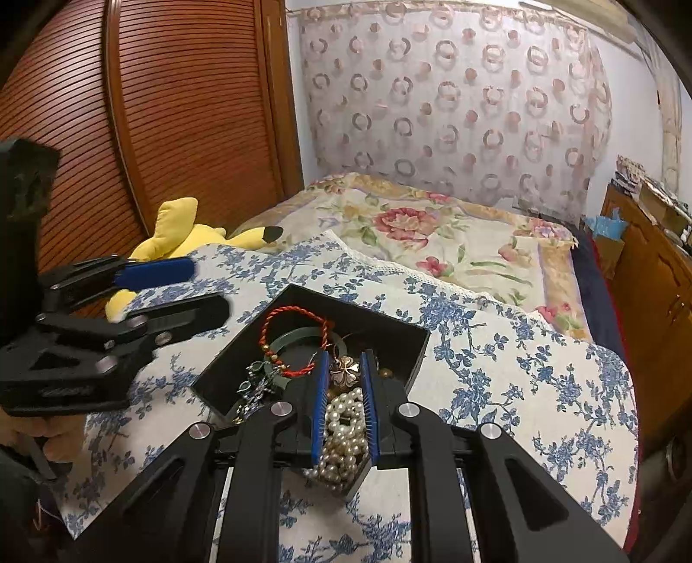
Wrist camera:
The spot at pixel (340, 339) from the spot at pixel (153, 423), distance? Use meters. 0.204 m
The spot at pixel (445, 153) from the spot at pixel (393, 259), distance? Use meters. 1.324 m
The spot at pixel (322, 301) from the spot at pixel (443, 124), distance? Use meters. 1.859 m
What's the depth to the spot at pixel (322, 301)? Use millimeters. 222 mm
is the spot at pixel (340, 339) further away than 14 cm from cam yes
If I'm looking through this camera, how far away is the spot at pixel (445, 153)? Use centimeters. 162.1 cm
